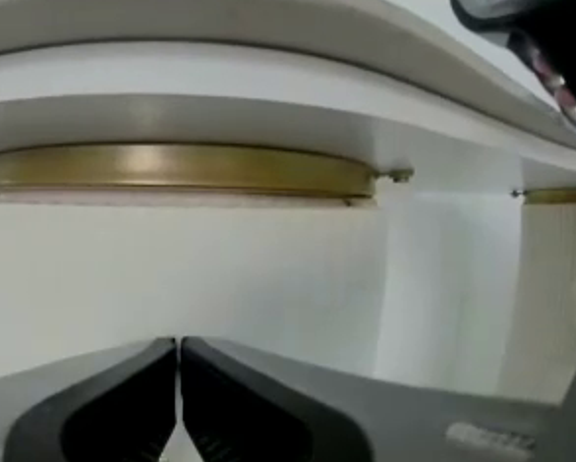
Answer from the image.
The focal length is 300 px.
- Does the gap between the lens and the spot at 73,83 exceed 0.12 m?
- Nope
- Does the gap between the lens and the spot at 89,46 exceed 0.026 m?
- Yep
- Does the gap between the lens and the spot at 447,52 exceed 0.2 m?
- Nope
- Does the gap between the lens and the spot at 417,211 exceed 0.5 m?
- Yep
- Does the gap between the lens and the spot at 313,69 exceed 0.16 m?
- Nope
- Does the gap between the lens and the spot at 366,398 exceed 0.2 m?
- Nope
